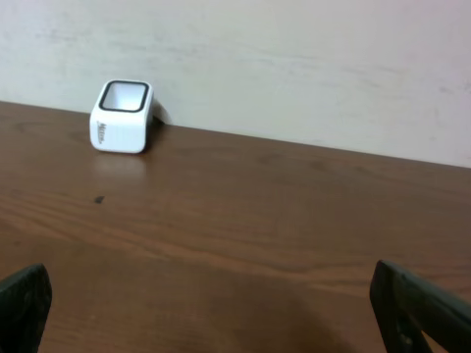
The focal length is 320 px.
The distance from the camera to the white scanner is 48.3 cm.
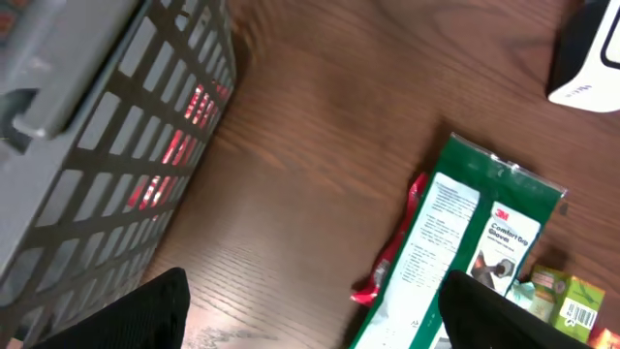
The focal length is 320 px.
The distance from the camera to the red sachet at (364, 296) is 35.5 cm.
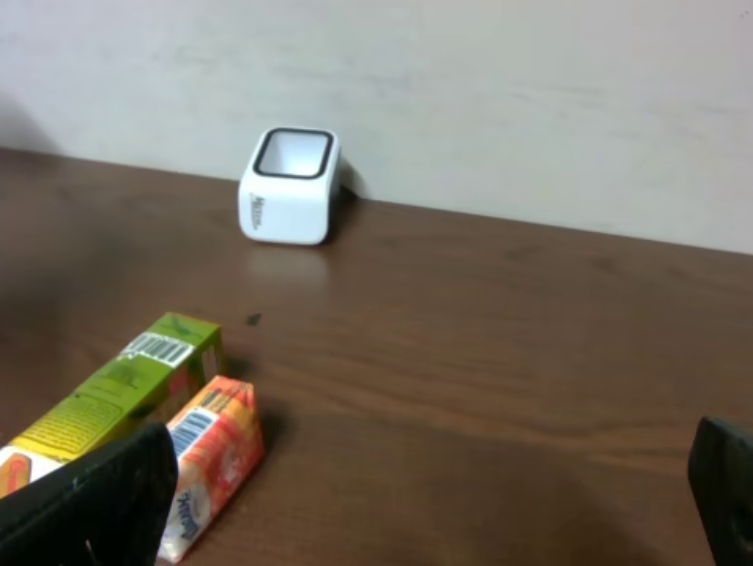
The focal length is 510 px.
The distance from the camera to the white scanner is 48.3 cm.
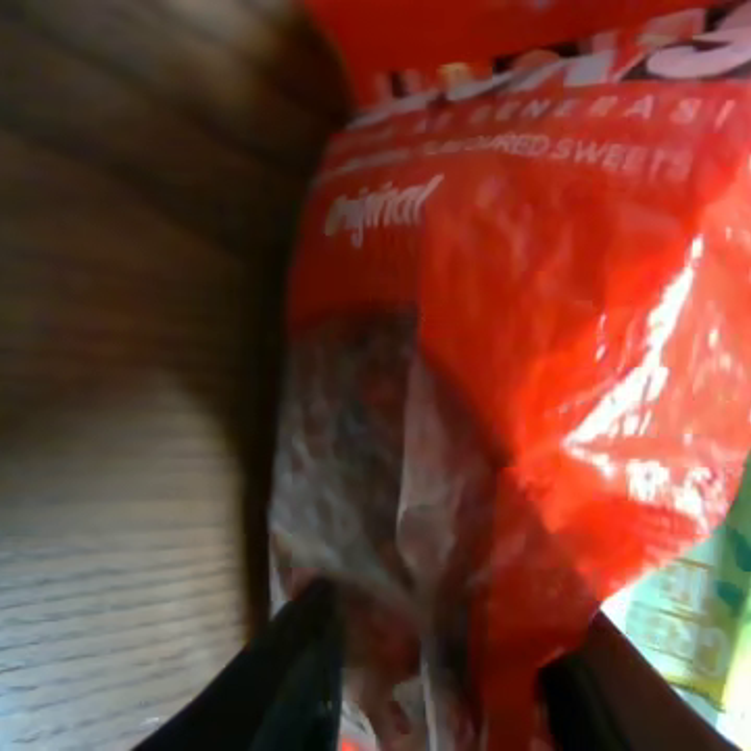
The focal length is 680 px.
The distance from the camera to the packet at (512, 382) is 7.6 cm.
